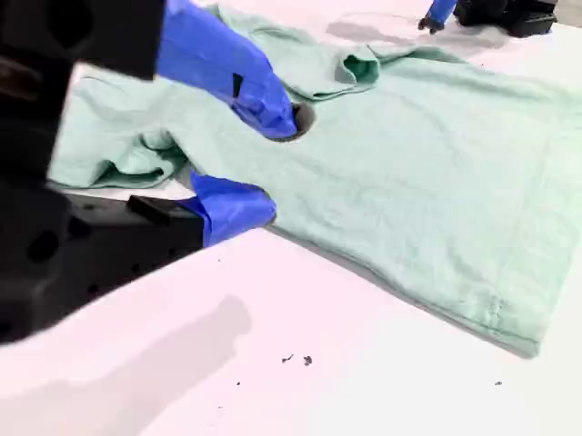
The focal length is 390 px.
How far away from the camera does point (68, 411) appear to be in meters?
0.147

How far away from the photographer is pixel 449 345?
0.525ft

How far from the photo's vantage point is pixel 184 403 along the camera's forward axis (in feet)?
0.488

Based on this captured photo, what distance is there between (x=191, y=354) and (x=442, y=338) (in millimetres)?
103

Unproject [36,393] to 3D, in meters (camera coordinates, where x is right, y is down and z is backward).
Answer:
(-0.103, 0.076, -0.152)

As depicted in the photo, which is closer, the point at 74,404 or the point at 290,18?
the point at 74,404

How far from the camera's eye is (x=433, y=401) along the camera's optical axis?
143 mm

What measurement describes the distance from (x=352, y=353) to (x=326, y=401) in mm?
22

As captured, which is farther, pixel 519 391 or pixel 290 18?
pixel 290 18

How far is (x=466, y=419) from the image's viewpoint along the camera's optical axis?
13.9 cm

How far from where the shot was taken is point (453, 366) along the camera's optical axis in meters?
0.153

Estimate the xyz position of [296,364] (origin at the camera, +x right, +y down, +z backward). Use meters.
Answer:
(-0.006, 0.067, -0.154)

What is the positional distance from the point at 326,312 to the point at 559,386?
0.299ft

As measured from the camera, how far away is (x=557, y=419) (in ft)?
0.459

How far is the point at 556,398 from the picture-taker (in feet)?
0.477

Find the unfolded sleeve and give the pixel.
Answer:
[119, 163]

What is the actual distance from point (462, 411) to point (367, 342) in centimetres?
4.0

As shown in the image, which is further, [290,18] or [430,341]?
[290,18]
